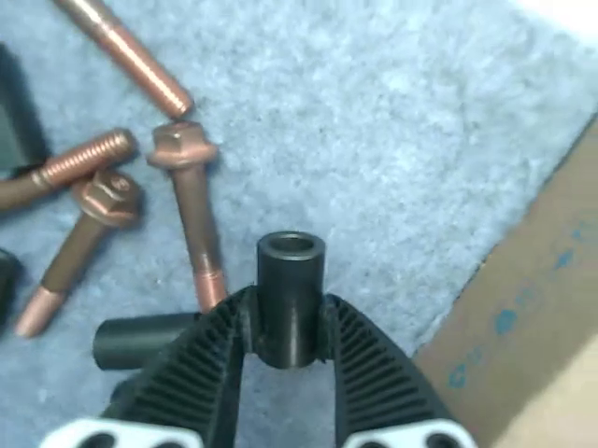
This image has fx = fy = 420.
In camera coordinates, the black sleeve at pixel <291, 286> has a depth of eleven centimetres.
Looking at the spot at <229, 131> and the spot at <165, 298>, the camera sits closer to the spot at <229, 131>.
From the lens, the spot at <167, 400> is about eight centimetres away.
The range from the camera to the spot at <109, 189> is twelve centimetres.
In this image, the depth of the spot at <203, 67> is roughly twelve centimetres.
